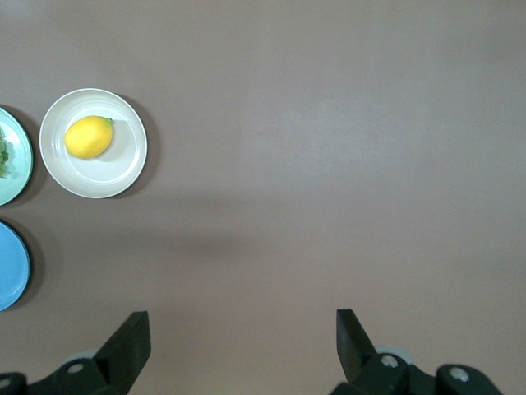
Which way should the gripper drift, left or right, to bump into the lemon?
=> left
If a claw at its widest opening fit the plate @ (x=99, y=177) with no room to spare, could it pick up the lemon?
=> yes
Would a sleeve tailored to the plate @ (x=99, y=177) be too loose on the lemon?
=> yes
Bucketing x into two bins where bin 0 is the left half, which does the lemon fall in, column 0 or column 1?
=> column 0
